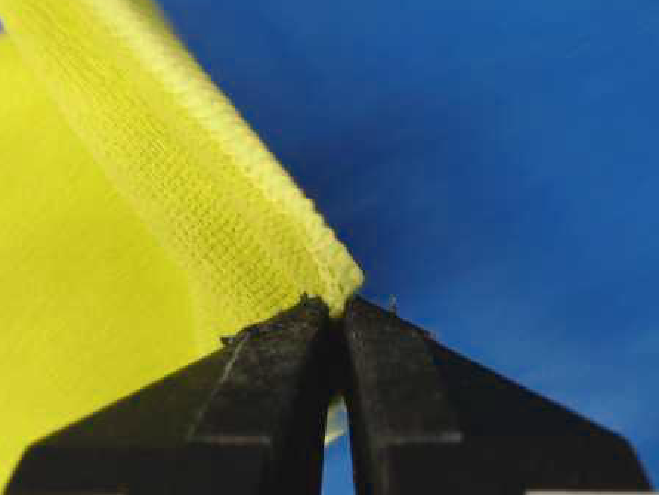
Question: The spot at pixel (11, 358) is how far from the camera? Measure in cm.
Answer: 26.1 centimetres

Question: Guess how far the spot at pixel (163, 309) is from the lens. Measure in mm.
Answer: 268 millimetres

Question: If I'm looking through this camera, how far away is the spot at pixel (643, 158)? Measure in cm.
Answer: 30.3 centimetres

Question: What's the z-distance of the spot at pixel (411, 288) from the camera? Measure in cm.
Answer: 28.8 centimetres

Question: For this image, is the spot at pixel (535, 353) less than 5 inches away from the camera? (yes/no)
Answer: no

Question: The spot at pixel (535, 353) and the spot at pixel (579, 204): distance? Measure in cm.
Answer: 5.0 centimetres

